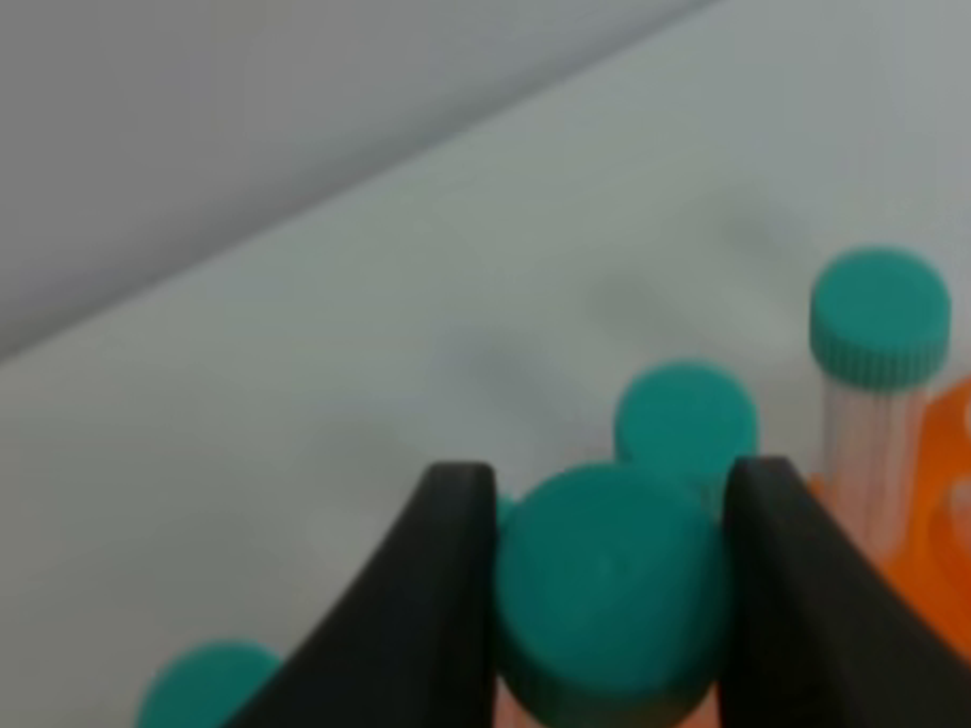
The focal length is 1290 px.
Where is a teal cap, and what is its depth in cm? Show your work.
Position in the image: (610, 569)
Edge pixels: (495, 604), (731, 604)
Span in pixels = 731 - 495 = 236 px
Real span ~ 1.9 cm
Depth = focal length * real span / span in pixels = 1290 * 1.9 / 236 = 10.4 cm
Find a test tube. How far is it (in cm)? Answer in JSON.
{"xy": [878, 303], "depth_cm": 18.8}
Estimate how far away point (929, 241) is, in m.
0.36
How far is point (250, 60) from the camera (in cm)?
35.3
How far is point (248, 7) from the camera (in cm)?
34.2
